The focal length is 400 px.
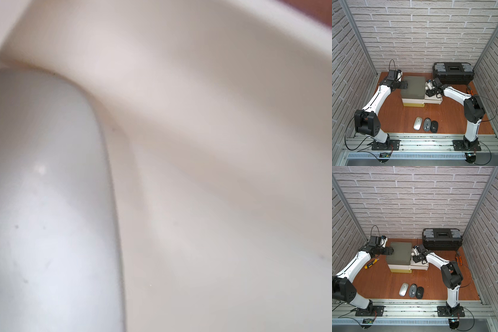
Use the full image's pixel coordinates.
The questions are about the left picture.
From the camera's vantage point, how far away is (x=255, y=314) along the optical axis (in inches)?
5.78

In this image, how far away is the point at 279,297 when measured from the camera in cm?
15.0

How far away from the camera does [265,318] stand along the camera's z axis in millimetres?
148

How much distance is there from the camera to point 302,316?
15.2cm

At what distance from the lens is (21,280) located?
0.068 m

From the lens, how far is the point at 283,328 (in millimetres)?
150

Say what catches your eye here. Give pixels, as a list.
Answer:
- open drawer [220,82]

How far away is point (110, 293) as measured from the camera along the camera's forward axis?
0.073 m
